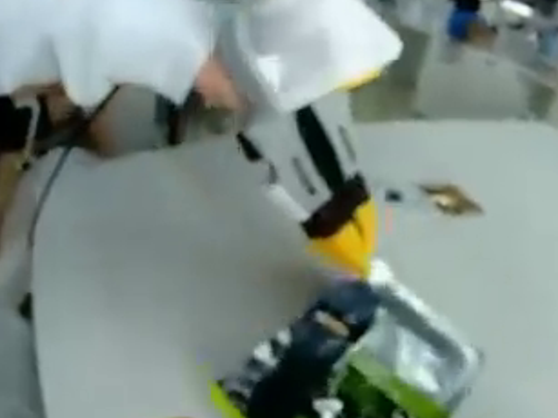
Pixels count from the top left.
The surface at (97, 226) sits 33.2 centimetres from the camera.
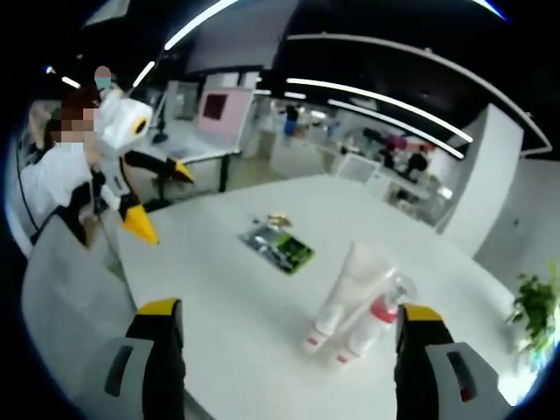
The surface at (380, 121) sits 307.3 centimetres from the camera.
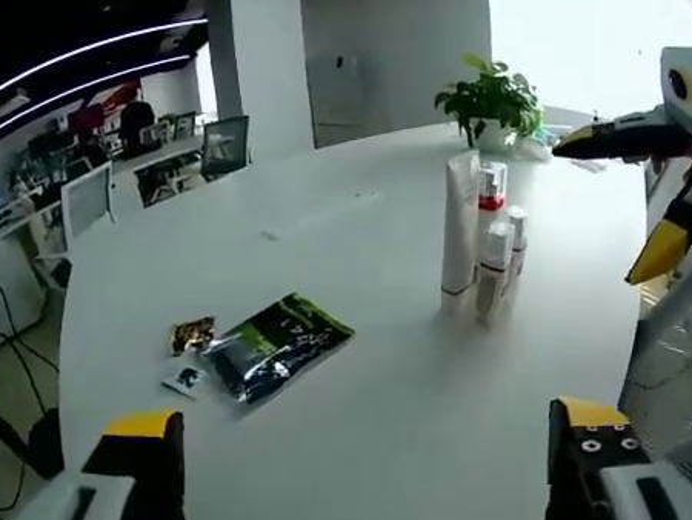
The surface at (431, 511) sits 18.3 centimetres from the camera.
